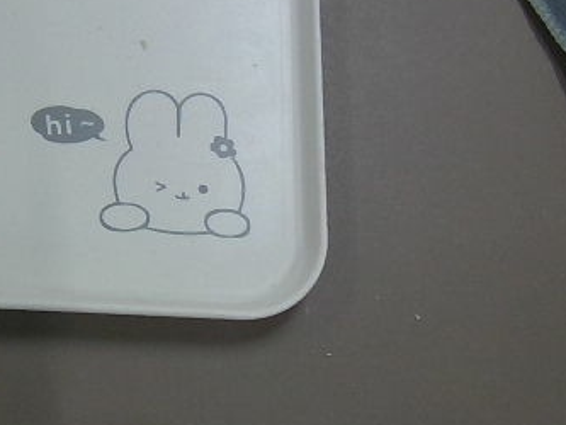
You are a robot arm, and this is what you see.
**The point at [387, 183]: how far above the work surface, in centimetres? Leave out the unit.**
0.0

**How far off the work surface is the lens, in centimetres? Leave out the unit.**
29.6

